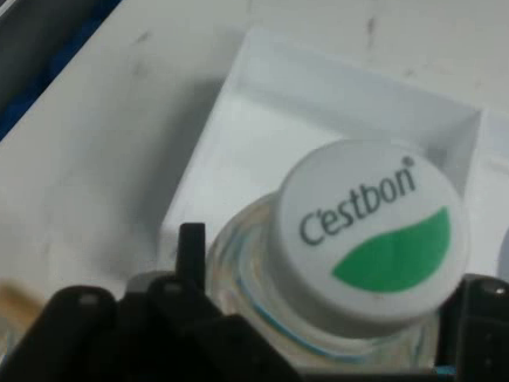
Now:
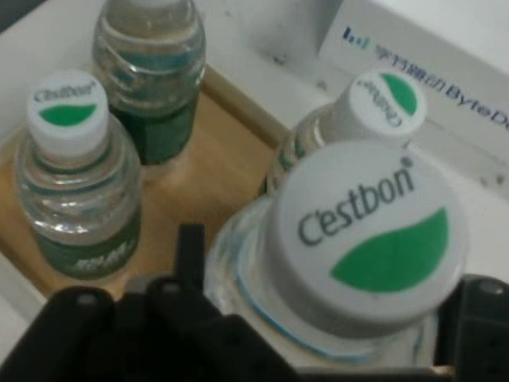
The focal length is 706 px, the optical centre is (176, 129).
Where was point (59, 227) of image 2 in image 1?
out of view
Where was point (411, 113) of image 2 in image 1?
out of view
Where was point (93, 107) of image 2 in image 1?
out of view
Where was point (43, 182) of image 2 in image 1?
out of view
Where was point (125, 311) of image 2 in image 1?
on the gripper
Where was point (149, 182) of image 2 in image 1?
out of view
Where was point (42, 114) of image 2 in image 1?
out of view
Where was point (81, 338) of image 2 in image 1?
on the gripper
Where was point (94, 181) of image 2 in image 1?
out of view
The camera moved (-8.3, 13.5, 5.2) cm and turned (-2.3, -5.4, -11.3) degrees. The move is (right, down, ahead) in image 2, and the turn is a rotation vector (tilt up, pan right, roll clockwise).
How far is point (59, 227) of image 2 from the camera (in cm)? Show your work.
Match in image 1: out of view, so can't triangulate
Estimated depth ≈ 31.6 cm
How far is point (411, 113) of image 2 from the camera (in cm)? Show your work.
Match in image 1: out of view, so can't triangulate
Estimated depth ≈ 27.1 cm
